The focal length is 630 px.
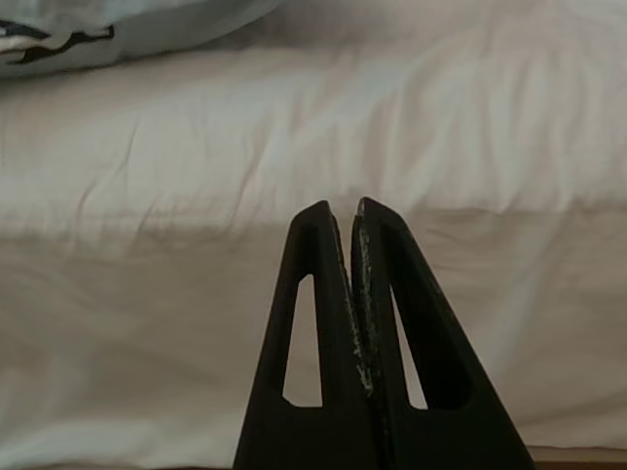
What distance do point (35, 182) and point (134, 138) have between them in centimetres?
6.9

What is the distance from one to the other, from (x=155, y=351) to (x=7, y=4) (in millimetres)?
249

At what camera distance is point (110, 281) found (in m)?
0.410

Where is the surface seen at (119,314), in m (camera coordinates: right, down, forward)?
(-0.133, 0.055, 0.428)

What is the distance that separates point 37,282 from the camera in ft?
1.378

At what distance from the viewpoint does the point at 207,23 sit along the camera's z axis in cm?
43.5

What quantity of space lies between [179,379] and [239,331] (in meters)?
0.075

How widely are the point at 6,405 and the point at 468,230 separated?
397mm

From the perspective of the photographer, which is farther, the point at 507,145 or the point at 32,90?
the point at 32,90

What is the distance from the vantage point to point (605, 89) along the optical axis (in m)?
0.388

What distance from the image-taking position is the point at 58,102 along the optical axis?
0.436 meters

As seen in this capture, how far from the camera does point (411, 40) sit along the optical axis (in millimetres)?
455

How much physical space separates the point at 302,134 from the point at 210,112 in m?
0.067

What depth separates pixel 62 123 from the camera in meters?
0.423

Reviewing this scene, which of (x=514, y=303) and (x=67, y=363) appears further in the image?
(x=67, y=363)

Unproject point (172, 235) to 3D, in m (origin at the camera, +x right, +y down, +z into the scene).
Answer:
(-0.087, 0.000, 0.387)

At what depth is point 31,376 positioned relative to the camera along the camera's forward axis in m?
0.489

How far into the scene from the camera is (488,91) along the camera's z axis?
1.302 feet

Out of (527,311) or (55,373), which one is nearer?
(527,311)

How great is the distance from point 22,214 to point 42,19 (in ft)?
0.409

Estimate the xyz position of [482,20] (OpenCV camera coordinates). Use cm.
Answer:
(12.3, -15.6, 46.0)
